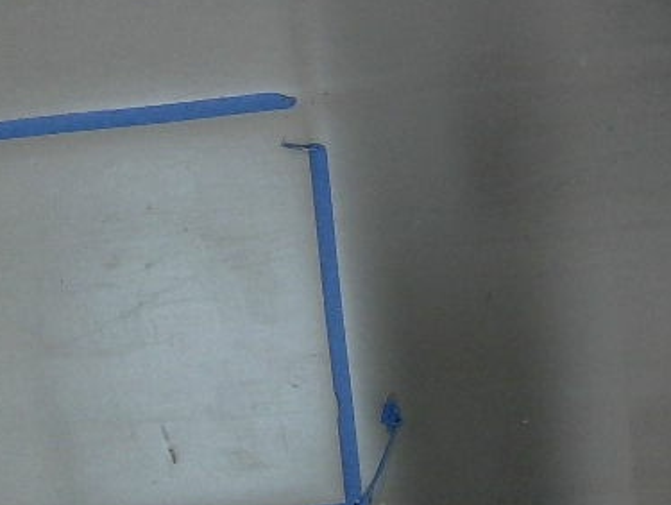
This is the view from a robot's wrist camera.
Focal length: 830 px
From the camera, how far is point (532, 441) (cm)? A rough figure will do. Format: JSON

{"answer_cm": 48}

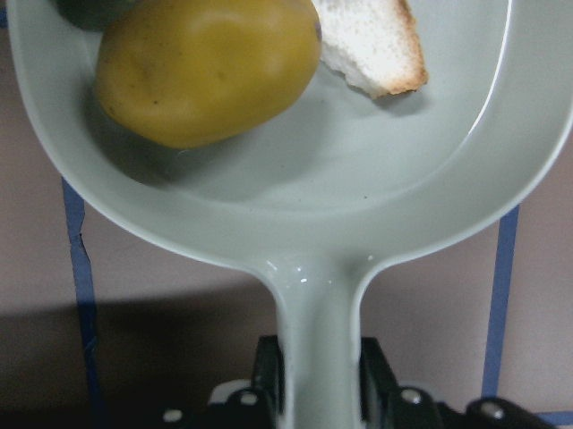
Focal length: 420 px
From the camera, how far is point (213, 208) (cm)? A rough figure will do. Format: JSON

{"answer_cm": 19}

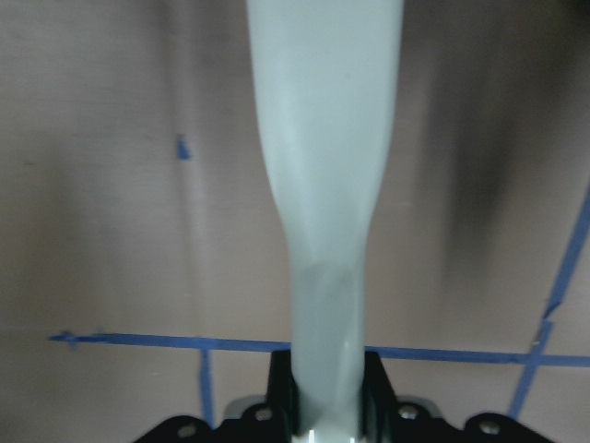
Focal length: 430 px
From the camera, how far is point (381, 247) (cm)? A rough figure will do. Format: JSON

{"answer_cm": 27}

